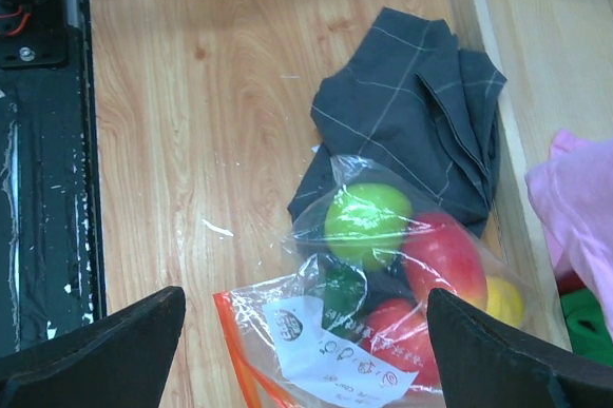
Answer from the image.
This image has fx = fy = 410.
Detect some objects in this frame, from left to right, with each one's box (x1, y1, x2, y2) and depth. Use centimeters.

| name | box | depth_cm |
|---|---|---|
| dark checkered cloth | [288, 8, 505, 236] | 43.1 |
| yellow plastic ball | [486, 276, 524, 328] | 32.7 |

